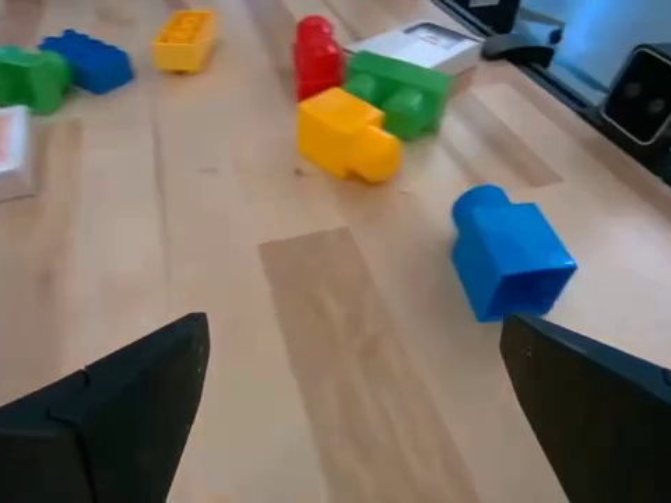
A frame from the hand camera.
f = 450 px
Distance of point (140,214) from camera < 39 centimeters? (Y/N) Y.
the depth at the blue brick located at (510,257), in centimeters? 17.5 centimeters.
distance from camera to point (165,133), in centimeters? 28.2 centimeters.
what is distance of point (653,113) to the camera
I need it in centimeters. 25.9 centimeters.
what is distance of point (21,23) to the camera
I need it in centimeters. 39.7 centimeters.
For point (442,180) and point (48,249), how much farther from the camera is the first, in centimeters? 4.5 centimeters.
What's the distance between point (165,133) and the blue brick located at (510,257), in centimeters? 21.8 centimeters.
